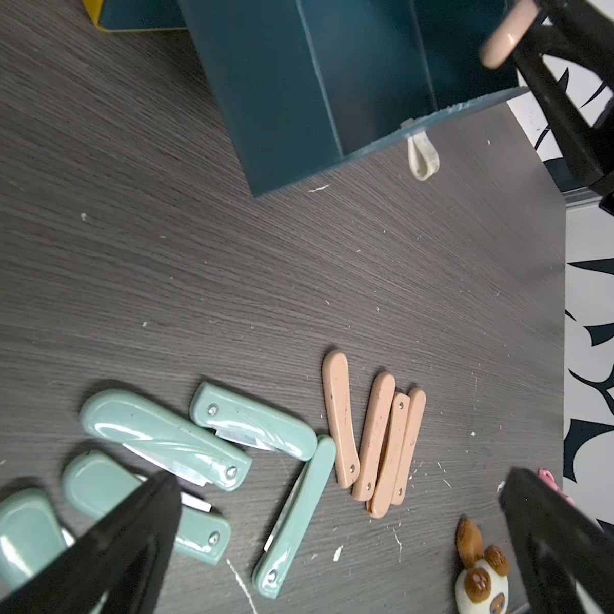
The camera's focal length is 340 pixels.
Prompt: Can you estimate how long the teal knife located at (119, 417) is? I need it in mm. A rough figure will do.
Response: 97 millimetres

Prompt: the depth at the teal knife located at (119, 417)? I need it in mm. A rough figure will do.
Response: 170 millimetres

